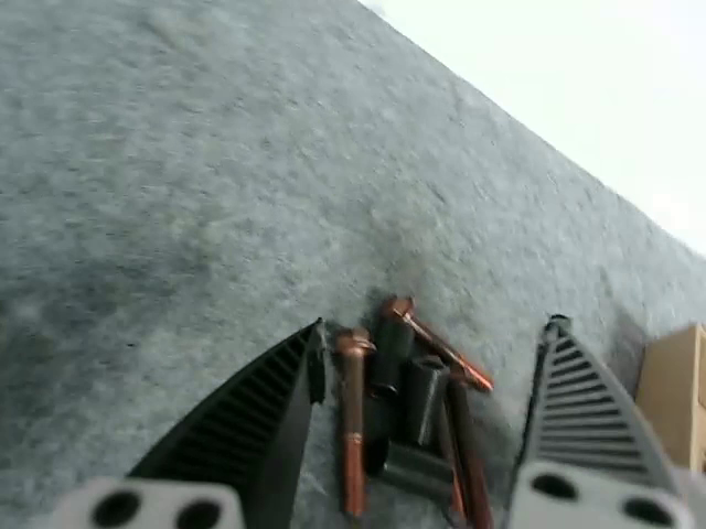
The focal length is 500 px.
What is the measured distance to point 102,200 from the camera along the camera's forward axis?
196mm

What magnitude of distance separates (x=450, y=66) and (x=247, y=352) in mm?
349

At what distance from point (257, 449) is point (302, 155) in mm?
209

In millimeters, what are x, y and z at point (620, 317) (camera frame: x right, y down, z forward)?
(209, 42, 390)

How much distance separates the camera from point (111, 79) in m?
0.229

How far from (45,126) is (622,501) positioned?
8.84 inches

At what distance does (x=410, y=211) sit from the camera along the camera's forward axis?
30.7 cm

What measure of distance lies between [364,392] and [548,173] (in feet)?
1.051

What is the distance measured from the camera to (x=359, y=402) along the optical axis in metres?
0.203

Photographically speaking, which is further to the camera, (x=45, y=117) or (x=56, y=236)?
(x=45, y=117)

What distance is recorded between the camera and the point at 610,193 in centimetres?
51.2

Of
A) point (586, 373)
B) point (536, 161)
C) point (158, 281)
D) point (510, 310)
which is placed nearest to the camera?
point (586, 373)

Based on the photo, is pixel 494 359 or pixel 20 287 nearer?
pixel 20 287

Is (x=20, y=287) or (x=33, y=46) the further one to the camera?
(x=33, y=46)

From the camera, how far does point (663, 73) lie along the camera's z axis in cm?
42.5

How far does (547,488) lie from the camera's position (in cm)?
7.3

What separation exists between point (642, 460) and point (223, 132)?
228 millimetres

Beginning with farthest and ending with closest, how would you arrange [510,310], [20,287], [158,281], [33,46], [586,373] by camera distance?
[510,310] > [33,46] > [158,281] > [20,287] > [586,373]

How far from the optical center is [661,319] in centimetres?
43.1

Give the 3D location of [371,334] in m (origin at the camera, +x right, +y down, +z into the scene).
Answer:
(0.009, 0.034, 0.237)

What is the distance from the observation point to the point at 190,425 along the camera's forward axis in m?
0.094

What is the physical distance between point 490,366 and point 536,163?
24.2 centimetres

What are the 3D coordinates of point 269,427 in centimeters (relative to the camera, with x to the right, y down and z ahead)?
(-1.6, 3.1, 9.6)
